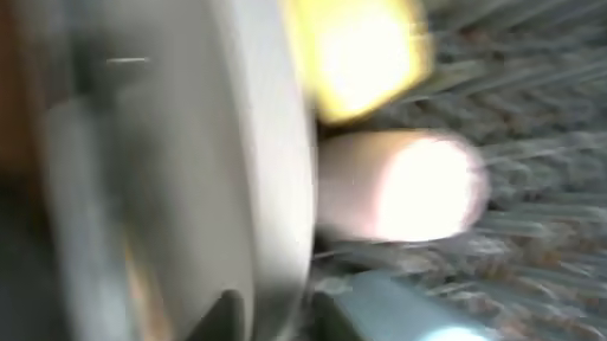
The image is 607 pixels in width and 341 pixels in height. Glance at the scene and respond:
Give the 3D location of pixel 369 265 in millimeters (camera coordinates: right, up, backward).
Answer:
(47, -69, -284)

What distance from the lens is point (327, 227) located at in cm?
27.5

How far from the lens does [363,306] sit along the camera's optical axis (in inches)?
9.67

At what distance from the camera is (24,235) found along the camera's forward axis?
8.83 inches

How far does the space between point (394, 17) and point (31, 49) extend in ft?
0.741

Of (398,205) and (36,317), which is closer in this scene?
(398,205)

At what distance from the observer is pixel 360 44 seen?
0.187m

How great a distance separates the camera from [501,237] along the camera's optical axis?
0.334 m

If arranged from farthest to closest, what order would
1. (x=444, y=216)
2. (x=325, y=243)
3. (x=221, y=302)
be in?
(x=325, y=243)
(x=444, y=216)
(x=221, y=302)

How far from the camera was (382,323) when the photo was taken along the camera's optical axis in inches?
8.93

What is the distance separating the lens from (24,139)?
0.755 ft

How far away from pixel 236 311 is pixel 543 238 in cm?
34.7

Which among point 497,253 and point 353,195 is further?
point 497,253

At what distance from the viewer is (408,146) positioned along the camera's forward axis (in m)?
0.202

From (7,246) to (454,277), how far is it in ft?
1.053

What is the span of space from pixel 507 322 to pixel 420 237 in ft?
0.590

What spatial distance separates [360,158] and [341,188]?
0.024 m

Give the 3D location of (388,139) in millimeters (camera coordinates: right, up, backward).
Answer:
(47, 17, -217)

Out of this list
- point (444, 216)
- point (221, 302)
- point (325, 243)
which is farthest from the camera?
point (325, 243)

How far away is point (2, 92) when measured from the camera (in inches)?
8.98

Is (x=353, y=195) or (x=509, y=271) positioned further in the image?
(x=509, y=271)

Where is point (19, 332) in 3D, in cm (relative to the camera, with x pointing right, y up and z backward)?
(-17.6, -10.0, -22.2)

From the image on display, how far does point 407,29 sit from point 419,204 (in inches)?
3.46
